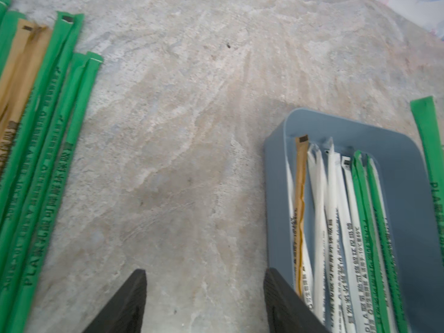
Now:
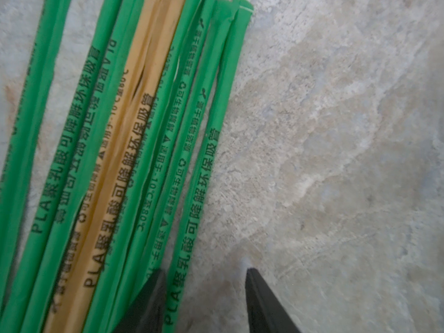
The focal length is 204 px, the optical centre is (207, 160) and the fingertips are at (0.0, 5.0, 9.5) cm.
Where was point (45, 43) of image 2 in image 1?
out of view
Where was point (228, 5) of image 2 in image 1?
[80, 57]
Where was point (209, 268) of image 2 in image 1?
[67, 242]
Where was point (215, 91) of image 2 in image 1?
[71, 116]
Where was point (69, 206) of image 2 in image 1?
out of view
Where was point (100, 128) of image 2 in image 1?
out of view
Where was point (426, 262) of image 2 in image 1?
[227, 215]
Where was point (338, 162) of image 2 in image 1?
[167, 158]
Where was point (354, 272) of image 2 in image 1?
[179, 229]
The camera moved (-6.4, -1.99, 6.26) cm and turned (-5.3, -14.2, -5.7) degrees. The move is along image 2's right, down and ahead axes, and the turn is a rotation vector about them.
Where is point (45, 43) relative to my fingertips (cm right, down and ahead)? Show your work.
In image 1: out of view, so can't triangulate
Depth by eye: about 10.8 cm
Right of the camera: about -8.6 cm
Down from the camera: about -5.8 cm
Offset = (right, down, depth) - fingertips = (-8.6, -5.8, 10.8) - (0.0, 5.0, 9.5) = (-8.6, -10.8, 1.3) cm
Would the fingertips close on that exact spot? no
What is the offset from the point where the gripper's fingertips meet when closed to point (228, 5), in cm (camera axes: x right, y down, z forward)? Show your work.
In image 1: (80, 57)
Lens distortion: small
Corrected for the turn = (80, 57) rotated by (5.3, 14.2, 5.7) degrees = (148, 36)
Disparity in x = 148 - 228 = -80 px
Pixels from centre = 148 - 207 = -59 px
Depth = (focal length * move right - pixels from centre * move ahead) / disparity = (204 * (-6.4) - (-59) * 6.26) / (-80) = (-1305.6 - (-369.34)) / (-80) = -936.26 / (-80) = 11.7 cm
Right of the camera: about 1.2 cm
Down from the camera: about -8.3 cm
Offset = (right, down, depth) - fingertips = (1.2, -8.3, 11.7) - (0.0, 5.0, 9.5) = (1.2, -13.3, 2.2) cm
Would the fingertips close on that exact spot? no
